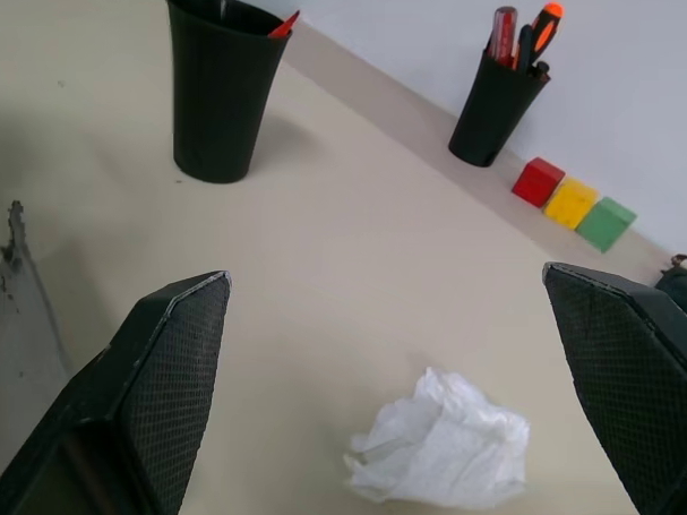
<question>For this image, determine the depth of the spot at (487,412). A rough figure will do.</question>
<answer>22cm from the camera.</answer>
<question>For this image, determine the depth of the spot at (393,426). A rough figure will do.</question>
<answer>21cm from the camera.</answer>
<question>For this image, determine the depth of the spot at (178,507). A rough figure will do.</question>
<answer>7cm from the camera.</answer>
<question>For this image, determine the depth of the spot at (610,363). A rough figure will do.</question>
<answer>8cm from the camera.</answer>
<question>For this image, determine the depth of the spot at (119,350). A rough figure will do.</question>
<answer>6cm from the camera.</answer>
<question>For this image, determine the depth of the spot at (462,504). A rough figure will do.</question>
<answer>20cm from the camera.</answer>
